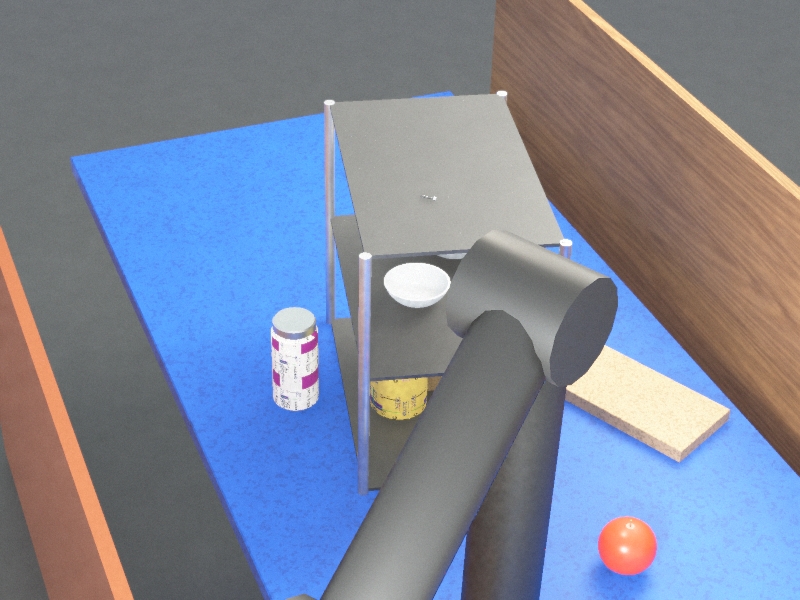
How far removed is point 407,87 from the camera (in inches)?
173.52

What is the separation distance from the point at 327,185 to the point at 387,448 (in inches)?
15.56

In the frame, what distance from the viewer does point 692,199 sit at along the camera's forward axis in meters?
2.412

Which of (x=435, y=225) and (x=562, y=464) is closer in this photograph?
(x=435, y=225)

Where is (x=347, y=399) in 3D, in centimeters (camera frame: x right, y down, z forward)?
(-7.6, 14.4, 221.8)

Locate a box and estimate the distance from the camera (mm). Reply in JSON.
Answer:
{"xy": [646, 404], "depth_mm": 2199}

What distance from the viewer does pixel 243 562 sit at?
285.7cm

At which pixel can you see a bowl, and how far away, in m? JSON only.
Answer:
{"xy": [417, 284], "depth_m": 2.119}

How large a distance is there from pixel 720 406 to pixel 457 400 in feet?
3.319

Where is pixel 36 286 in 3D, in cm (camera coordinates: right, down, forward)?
(-84.5, -3.1, 356.5)

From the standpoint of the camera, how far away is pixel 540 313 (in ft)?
4.267

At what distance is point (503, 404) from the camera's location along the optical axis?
4.203ft

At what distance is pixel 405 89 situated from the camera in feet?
14.427

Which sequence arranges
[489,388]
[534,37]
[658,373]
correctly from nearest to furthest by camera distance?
[489,388] → [658,373] → [534,37]

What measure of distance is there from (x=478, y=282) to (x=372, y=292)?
2.569 ft

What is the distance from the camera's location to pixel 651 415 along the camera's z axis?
85.79 inches

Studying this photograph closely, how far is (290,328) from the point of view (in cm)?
212.4

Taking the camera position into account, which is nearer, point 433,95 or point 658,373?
point 658,373

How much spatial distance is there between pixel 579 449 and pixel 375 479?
29.4 cm
